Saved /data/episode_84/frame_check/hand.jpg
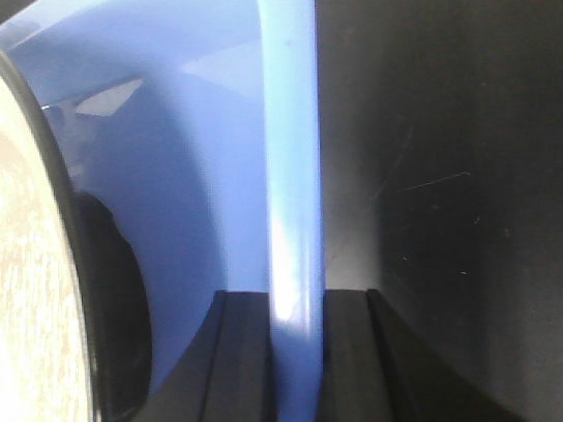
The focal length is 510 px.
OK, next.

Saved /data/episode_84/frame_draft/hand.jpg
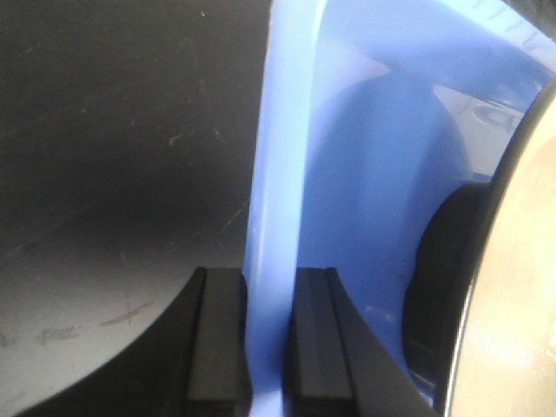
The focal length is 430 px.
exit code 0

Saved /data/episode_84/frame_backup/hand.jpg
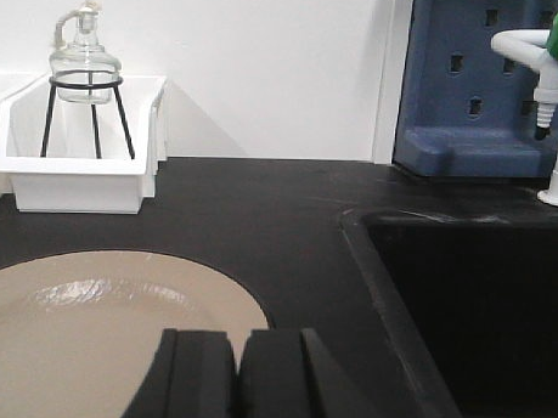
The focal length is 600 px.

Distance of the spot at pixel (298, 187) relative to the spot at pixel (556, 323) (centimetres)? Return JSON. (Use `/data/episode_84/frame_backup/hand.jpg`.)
{"result_cm": 34.1}
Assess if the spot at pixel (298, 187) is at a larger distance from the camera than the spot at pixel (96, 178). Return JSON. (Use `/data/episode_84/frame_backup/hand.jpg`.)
{"result": true}
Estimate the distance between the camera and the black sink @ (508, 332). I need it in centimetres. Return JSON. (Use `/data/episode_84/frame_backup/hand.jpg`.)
{"result_cm": 73.0}
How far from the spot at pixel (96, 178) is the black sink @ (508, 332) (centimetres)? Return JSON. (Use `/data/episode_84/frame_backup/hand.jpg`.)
{"result_cm": 50.6}
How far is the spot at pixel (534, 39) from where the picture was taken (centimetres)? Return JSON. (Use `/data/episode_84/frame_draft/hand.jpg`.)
{"result_cm": 16.5}
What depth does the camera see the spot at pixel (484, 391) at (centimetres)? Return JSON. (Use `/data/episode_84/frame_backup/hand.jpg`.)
{"result_cm": 76.1}
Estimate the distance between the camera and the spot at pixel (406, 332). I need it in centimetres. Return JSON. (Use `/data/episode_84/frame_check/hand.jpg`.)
{"result_cm": 8.9}
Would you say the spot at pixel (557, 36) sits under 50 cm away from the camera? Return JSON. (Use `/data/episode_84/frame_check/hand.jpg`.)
{"result": true}
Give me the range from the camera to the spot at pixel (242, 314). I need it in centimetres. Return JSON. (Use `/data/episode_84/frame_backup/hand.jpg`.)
{"result_cm": 40.6}
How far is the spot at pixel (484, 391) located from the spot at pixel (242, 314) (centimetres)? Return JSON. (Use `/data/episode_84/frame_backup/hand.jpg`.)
{"result_cm": 47.5}
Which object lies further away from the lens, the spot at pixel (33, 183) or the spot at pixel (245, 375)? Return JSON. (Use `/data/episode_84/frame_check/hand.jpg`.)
{"result": "spot at pixel (33, 183)"}
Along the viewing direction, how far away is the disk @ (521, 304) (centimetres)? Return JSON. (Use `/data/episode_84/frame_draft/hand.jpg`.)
{"result_cm": 18.4}
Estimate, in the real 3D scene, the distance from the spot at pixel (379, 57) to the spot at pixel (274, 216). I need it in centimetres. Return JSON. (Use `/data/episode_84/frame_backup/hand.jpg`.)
{"result_cm": 28.9}
